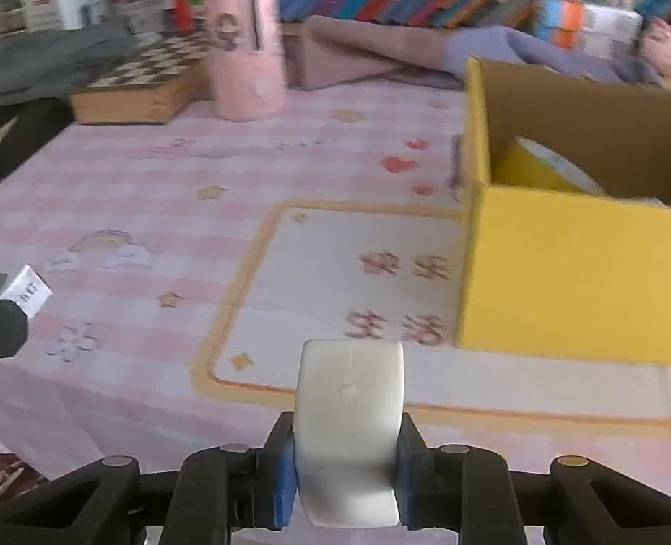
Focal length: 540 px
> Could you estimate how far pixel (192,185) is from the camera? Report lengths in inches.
20.0
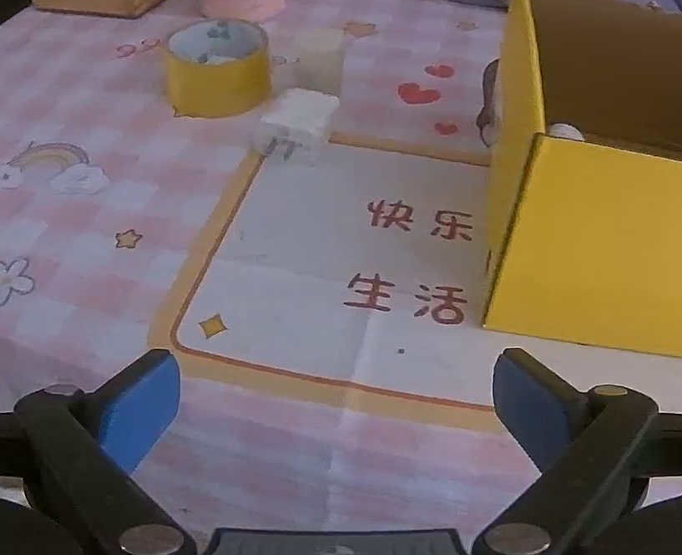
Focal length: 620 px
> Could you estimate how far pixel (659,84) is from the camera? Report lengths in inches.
16.0
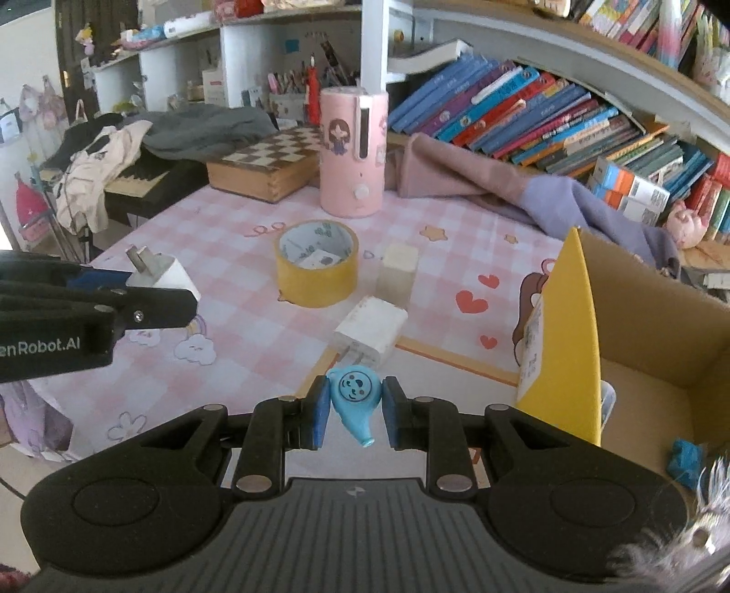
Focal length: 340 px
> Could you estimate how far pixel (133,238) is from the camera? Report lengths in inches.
16.1
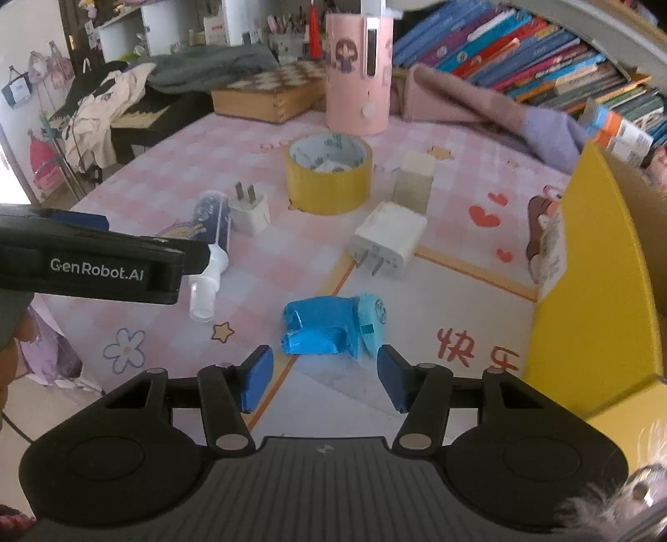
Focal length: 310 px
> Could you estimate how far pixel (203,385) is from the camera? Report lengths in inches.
3.2
